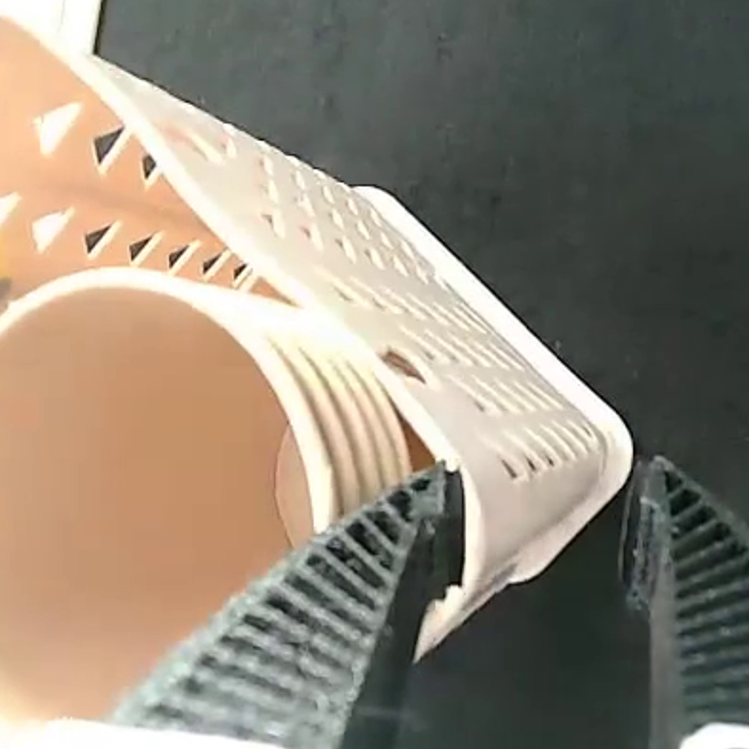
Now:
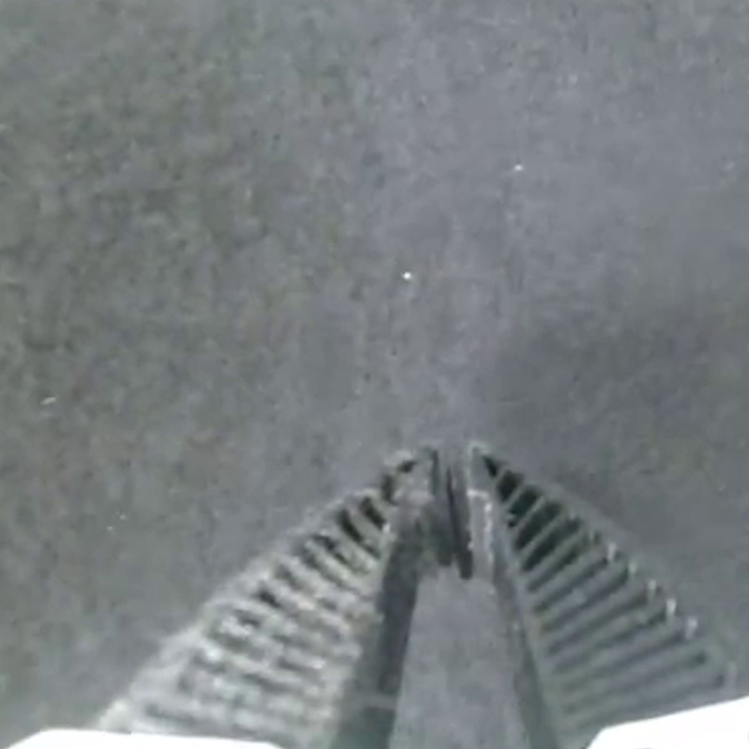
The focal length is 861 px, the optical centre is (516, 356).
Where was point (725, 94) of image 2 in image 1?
out of view
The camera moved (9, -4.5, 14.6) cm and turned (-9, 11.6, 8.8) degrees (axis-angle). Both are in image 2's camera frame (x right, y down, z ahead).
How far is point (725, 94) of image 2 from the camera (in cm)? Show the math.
In image 1: out of view, so can't triangulate
Estimated depth ≈ 13.4 cm
